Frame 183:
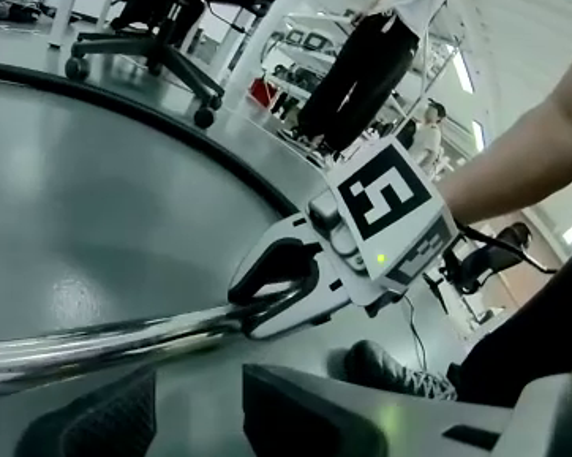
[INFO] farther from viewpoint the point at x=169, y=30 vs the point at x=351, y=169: The point at x=169, y=30
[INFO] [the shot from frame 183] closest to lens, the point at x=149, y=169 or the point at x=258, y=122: The point at x=149, y=169
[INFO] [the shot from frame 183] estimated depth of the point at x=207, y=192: 42 cm
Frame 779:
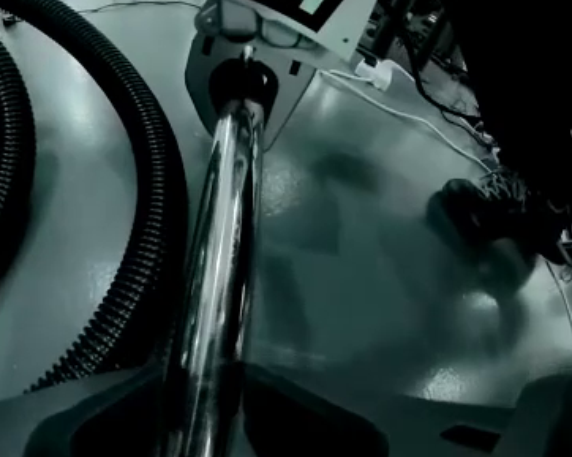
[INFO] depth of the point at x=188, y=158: 23 cm
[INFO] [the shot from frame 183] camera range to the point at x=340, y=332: 38 cm
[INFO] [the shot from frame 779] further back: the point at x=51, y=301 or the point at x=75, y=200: The point at x=75, y=200
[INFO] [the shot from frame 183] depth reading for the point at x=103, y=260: 19 cm
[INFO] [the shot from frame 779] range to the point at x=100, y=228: 15 cm
